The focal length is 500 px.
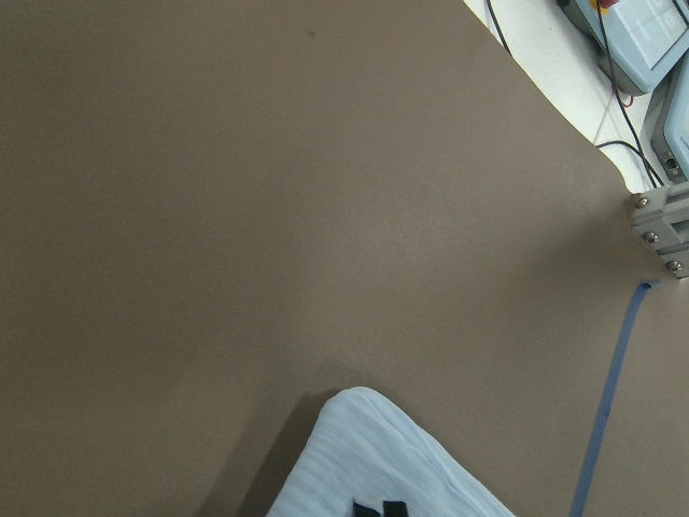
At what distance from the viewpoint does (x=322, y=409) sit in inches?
8.32

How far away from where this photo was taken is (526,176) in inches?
12.75

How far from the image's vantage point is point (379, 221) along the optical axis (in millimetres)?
256

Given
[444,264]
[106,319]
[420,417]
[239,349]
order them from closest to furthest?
1. [106,319]
2. [239,349]
3. [420,417]
4. [444,264]

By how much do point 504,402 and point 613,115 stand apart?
457 mm

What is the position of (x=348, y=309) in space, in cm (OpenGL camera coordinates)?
(0.2, -2.3, -23.5)

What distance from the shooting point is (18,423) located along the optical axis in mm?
163

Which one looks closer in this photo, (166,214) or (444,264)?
(166,214)

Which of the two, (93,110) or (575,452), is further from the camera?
(575,452)

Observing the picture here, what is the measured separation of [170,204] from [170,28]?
8.2 cm

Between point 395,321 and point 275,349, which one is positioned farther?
point 395,321

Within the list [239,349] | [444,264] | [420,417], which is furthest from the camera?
[444,264]

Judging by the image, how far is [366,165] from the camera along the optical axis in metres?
0.260

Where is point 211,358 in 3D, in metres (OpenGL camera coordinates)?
(-0.053, -0.038, -0.199)

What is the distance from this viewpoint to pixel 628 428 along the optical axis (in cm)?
32.0

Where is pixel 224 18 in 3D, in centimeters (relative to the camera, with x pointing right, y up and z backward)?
(-5.7, 11.5, -23.6)

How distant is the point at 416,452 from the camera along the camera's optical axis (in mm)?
215

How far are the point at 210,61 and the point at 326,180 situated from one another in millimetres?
75

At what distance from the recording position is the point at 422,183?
10.89 inches

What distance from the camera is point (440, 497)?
0.212 meters

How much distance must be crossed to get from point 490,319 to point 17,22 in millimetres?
257

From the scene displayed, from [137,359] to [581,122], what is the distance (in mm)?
529

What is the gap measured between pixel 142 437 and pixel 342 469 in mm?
78
